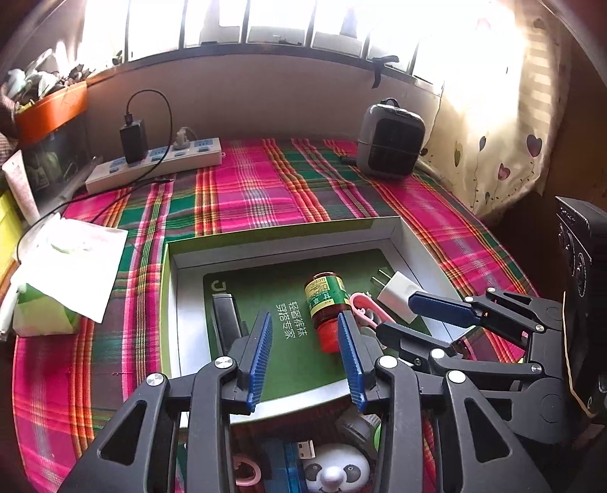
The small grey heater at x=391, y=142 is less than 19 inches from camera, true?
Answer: yes
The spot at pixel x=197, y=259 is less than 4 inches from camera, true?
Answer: no
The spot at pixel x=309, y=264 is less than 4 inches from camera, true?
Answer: no
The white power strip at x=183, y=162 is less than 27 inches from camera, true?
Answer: yes
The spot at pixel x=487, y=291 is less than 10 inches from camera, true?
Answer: yes
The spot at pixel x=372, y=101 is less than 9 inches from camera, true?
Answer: no
